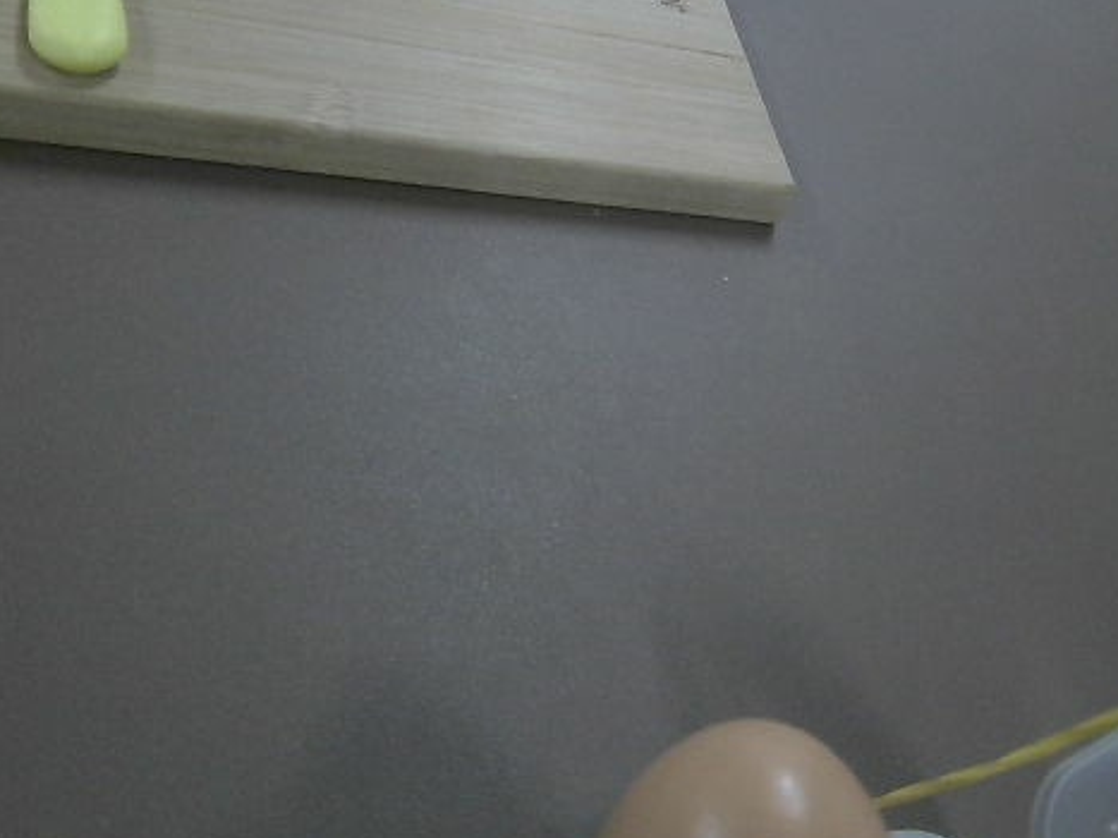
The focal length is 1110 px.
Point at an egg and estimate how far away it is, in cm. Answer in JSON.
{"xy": [750, 815], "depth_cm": 14.8}
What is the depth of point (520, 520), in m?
0.259
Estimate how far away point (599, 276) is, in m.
0.318
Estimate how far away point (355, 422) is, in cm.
26.0
